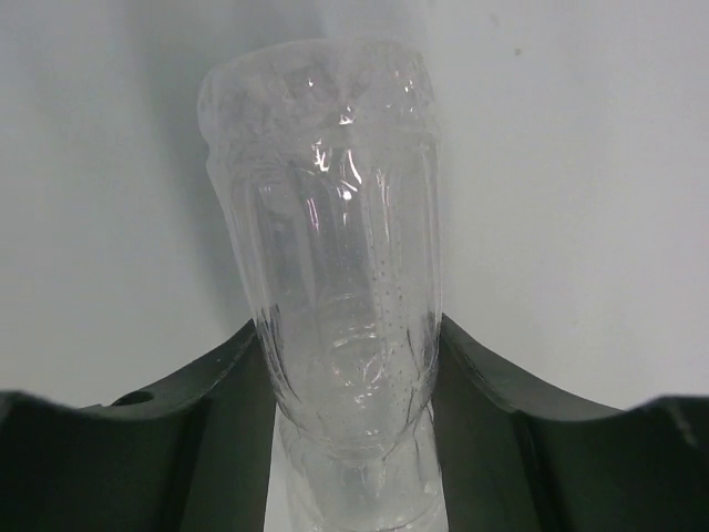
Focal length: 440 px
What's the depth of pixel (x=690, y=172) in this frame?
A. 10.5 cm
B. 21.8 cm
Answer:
B
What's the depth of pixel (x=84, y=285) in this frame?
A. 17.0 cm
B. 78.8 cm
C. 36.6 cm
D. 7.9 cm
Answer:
A
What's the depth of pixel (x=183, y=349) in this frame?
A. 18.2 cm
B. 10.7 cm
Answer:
A
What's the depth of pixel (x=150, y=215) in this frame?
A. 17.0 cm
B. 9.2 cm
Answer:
A
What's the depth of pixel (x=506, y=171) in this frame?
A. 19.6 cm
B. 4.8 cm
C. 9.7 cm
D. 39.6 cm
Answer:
A
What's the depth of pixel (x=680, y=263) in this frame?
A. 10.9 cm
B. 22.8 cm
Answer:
B
